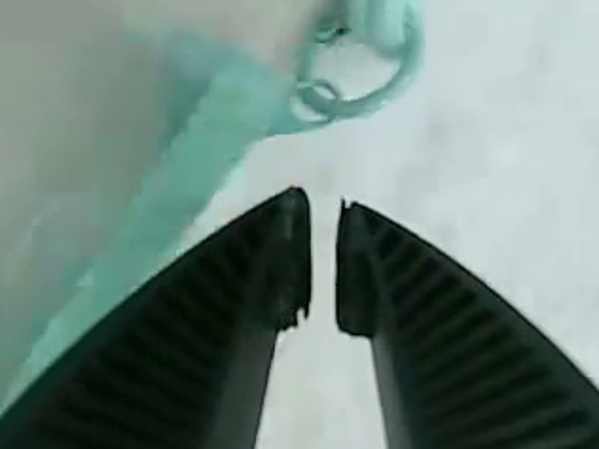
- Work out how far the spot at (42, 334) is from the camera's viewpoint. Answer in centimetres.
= 16.3
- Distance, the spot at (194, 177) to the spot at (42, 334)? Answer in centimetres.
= 3.9
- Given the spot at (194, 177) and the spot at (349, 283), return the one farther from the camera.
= spot at (194, 177)
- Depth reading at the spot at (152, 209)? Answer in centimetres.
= 16.0
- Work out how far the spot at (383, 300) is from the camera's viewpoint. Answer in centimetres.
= 11.6
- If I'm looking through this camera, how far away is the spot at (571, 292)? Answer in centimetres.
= 17.4
